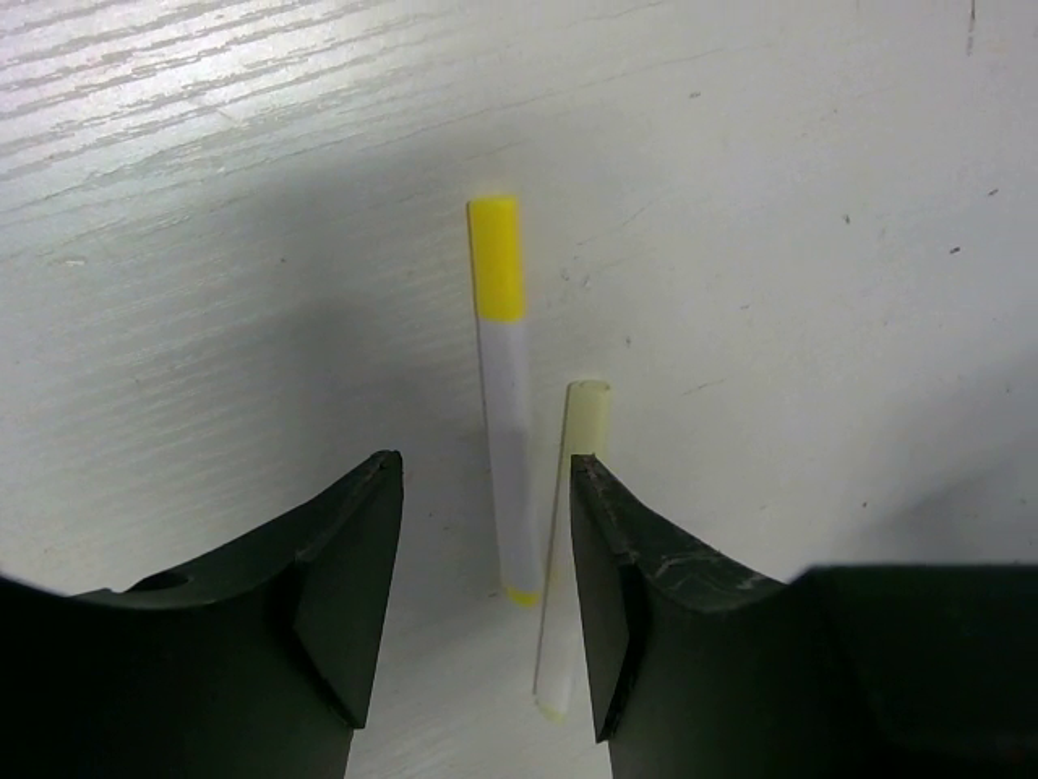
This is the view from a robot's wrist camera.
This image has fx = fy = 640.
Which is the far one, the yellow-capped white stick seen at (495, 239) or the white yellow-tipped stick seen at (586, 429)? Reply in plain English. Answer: I'd go with the white yellow-tipped stick.
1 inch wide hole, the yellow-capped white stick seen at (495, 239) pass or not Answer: yes
